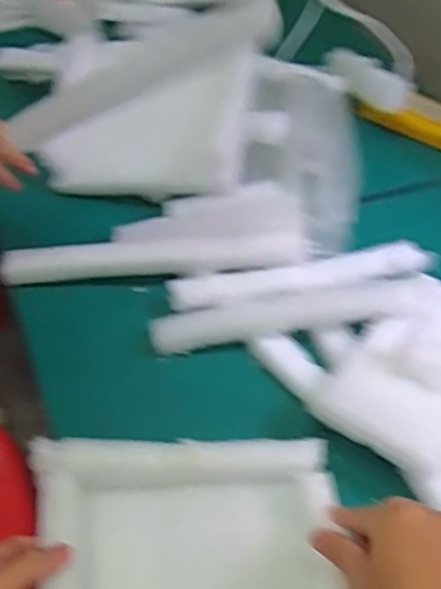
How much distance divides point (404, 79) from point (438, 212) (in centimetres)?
19.0

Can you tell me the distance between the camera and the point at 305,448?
461 millimetres

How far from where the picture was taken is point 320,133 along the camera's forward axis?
78.3 centimetres

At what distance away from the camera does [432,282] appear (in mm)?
620

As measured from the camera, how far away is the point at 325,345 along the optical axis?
0.58m

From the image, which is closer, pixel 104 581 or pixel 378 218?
pixel 104 581

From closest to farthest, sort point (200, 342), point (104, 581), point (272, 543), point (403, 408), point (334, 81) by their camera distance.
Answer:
1. point (104, 581)
2. point (272, 543)
3. point (403, 408)
4. point (200, 342)
5. point (334, 81)

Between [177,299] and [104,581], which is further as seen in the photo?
[177,299]

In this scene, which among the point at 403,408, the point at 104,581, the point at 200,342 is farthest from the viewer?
the point at 200,342

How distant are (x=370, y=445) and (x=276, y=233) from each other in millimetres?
248

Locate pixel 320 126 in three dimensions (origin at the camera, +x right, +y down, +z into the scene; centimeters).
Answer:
(10.9, -18.3, 78.8)

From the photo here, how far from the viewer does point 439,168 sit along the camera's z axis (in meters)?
0.82

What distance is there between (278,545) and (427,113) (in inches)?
23.22

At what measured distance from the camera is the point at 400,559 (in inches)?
12.73

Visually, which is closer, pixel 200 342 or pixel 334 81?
pixel 200 342

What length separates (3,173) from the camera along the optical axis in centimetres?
54.3

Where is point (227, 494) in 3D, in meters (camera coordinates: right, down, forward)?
(0.006, 0.147, 0.453)

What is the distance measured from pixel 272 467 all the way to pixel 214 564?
83mm

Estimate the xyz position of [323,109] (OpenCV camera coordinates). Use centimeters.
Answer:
(11.2, -20.3, 79.9)

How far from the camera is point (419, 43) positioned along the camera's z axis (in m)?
1.19

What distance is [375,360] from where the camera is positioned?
54.5 cm

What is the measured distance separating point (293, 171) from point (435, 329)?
0.837ft

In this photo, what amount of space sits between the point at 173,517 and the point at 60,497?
3.28 inches
